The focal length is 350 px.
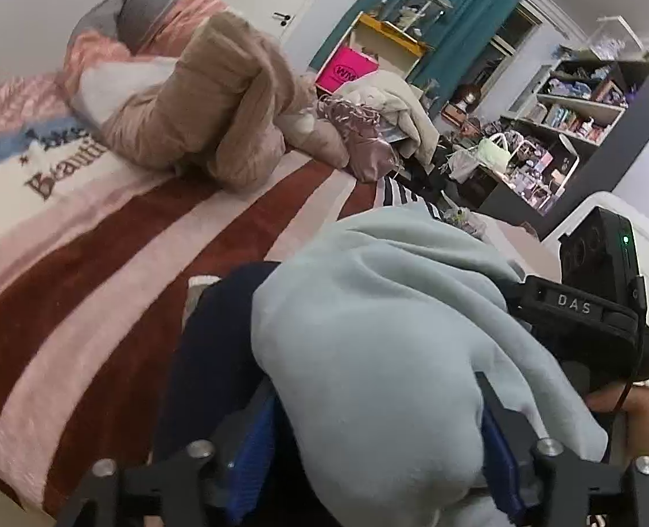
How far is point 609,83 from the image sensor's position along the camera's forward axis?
1.424 metres

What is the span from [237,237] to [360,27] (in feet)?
8.839

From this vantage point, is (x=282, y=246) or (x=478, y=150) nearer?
(x=282, y=246)

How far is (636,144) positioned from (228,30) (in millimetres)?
2026

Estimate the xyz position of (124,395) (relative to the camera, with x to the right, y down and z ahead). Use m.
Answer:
(-0.167, 0.101, 0.238)

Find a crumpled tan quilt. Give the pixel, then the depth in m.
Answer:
[218,112], 0.452 m

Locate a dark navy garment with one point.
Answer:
(205, 359)

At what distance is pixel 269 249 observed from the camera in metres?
0.528

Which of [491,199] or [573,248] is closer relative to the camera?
[573,248]

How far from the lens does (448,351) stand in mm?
98

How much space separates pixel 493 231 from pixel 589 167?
0.733 m

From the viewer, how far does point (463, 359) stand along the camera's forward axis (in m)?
0.099

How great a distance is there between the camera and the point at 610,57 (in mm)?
1468

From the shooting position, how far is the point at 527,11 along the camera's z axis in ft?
7.206

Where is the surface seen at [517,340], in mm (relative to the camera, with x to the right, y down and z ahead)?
(71, 28, 114)

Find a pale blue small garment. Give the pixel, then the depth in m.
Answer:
(395,359), 0.097 m

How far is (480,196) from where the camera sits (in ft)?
5.376

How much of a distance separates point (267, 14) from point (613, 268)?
3.318m

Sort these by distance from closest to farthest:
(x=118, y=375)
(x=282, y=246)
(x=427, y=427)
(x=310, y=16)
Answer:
(x=427, y=427) → (x=118, y=375) → (x=282, y=246) → (x=310, y=16)

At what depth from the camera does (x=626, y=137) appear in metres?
1.258
